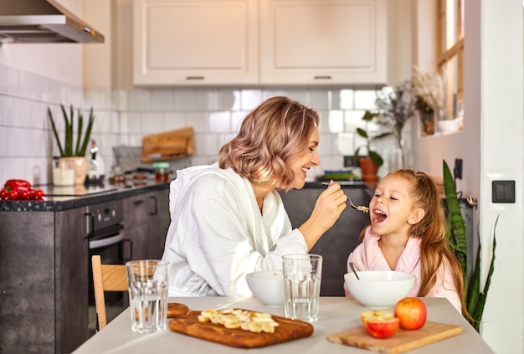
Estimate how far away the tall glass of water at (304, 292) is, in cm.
147.9
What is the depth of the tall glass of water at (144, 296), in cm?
141.1
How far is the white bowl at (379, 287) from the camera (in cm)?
157.9
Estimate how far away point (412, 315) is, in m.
1.366
